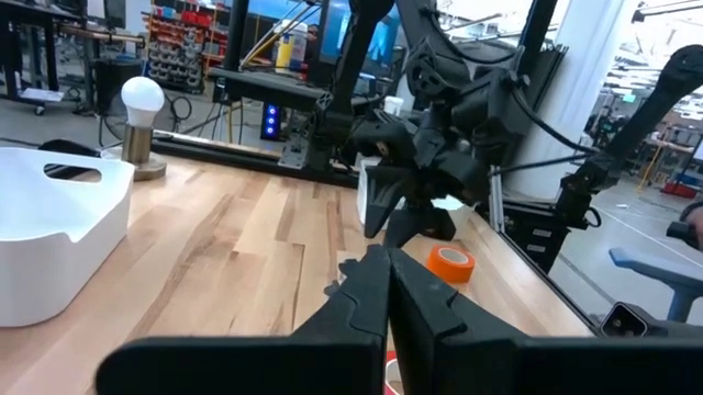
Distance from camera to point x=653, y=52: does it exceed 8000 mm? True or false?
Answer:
false
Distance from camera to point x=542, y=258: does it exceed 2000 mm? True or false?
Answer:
false
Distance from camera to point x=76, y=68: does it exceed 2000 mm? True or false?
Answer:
true
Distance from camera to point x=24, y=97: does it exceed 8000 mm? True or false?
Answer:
false
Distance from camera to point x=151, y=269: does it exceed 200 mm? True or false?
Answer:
true
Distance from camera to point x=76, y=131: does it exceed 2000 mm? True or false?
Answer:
true
